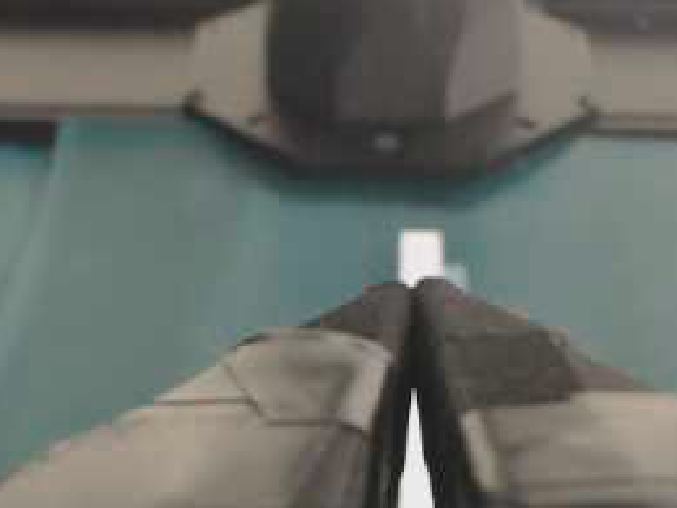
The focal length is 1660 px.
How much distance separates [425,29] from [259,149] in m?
0.10

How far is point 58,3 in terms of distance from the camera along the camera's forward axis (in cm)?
100.1

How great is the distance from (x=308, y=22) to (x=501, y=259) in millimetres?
156

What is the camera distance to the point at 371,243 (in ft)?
2.40

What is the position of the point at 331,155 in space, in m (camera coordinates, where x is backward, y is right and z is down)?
(-0.783, -0.003, -0.047)

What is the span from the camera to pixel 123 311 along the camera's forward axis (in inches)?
26.85

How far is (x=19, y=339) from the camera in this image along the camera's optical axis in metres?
0.66

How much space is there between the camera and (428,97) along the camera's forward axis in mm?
798

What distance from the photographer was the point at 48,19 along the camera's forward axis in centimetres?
97.7

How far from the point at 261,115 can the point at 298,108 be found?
0.060 ft

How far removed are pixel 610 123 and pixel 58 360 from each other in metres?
0.32

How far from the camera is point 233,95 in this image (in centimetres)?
84.4

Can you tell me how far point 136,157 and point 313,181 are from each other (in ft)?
0.29

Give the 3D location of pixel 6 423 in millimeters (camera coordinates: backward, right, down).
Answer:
(-614, -121, 62)

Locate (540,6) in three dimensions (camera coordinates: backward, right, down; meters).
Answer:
(-0.998, 0.122, -0.150)

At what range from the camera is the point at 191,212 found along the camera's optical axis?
75.6cm

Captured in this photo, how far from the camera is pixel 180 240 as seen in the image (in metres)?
0.73

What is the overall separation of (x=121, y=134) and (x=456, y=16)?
0.18 metres
